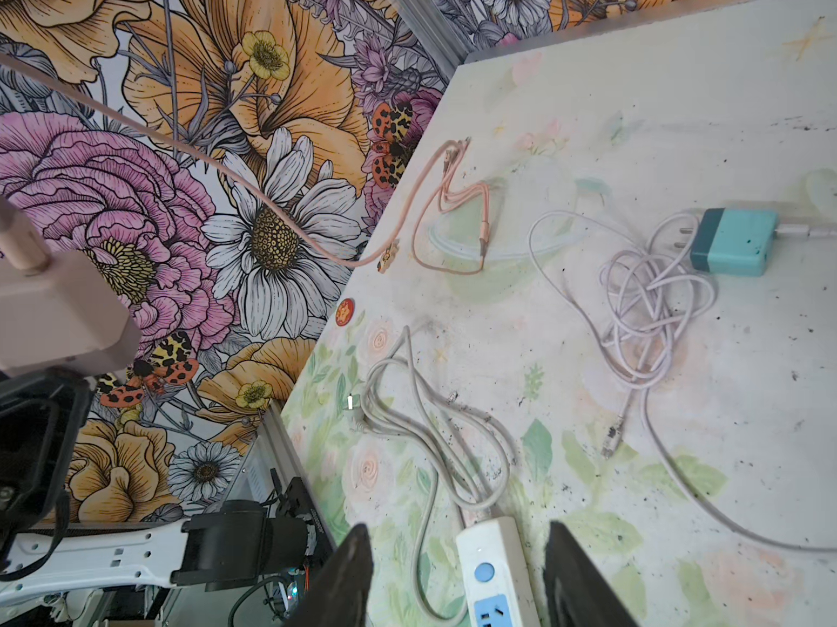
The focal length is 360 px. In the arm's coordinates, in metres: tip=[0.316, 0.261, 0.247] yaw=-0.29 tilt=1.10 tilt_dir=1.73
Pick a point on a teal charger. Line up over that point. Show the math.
Teal charger: at (731, 247)
Spot straight below the gripper: (667, 531)
Offset right in the image ≈ 0.090 m
Offset up in the image ≈ 0.172 m
Image right, in the arm's axes = (cos(yaw), sin(yaw)) = (cos(-0.29), sin(-0.29)) = (0.958, -0.286)
Image up, in the arm's axes = (-sin(yaw), cos(yaw)) = (0.286, 0.958)
Move = offset right × image right + offset up × image up = 0.090 × (0.958, -0.286) + 0.172 × (0.286, 0.958) = (0.135, 0.139) m
Target = tip + move = (0.316, 0.261) + (0.135, 0.139) = (0.451, 0.400) m
Length of the move = √(0.135² + 0.139²) = 0.194 m
Lined up to begin with (within 0.02 m)? 0.194 ≥ 0.02, so no
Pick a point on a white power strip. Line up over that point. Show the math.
White power strip: at (497, 590)
Spot straight below the gripper: (667, 531)
Offset right in the image ≈ -0.128 m
Offset up in the image ≈ -0.039 m
Image right, in the arm's axes = (cos(yaw), sin(yaw)) = (cos(-0.29), sin(-0.29)) = (0.958, -0.286)
Image up, in the arm's axes = (-sin(yaw), cos(yaw)) = (0.286, 0.958)
Move = offset right × image right + offset up × image up = -0.128 × (0.958, -0.286) + (-0.039) × (0.286, 0.958) = (-0.134, -0.001) m
Target = tip + move = (0.316, 0.261) + (-0.134, -0.001) = (0.182, 0.260) m
Length of the move = √((-0.134)² + (-0.001)²) = 0.134 m
Lined up to begin with (within 0.02 m)? 0.134 ≥ 0.02, so no
